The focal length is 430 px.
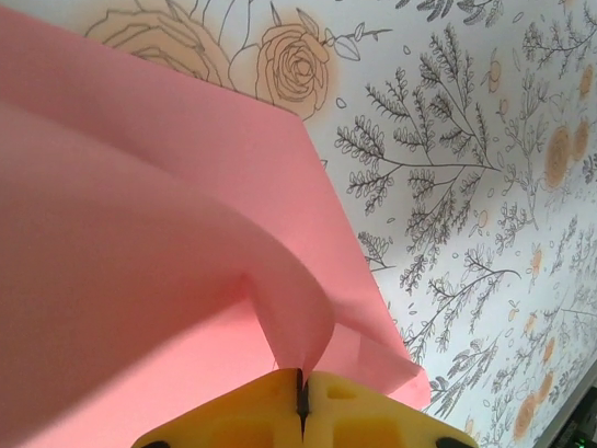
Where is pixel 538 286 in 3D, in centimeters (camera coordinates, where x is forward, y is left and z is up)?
(29.1, -16.4, -4.3)

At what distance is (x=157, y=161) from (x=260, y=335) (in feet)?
0.181

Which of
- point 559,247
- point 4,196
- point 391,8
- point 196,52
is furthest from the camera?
point 559,247

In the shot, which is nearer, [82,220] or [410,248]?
[82,220]

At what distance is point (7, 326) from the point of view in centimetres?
7.6

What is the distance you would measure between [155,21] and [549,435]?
0.468 metres

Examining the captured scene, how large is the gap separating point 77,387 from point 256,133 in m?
0.072

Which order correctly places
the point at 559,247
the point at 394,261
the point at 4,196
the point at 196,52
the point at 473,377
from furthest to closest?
the point at 559,247 > the point at 473,377 > the point at 394,261 > the point at 196,52 > the point at 4,196

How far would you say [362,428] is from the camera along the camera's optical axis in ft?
0.227

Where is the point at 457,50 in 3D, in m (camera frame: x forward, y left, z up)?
(0.172, -0.063, 0.069)

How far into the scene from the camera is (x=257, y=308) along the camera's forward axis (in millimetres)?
113

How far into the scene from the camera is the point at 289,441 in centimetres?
6.2

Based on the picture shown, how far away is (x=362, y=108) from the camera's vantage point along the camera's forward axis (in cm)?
14.1

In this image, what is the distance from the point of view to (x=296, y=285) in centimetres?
12.3

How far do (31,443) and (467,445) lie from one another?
0.083 m

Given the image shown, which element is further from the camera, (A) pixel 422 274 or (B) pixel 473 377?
(B) pixel 473 377

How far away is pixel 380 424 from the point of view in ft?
0.225

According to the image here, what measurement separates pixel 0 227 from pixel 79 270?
0.63 inches

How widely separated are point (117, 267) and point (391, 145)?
104 mm

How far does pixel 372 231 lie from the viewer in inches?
6.16

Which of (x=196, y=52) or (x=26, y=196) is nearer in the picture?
(x=26, y=196)

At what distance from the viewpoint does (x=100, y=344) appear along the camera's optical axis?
0.089 m

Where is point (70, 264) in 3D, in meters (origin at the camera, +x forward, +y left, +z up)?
(0.082, 0.045, -0.008)
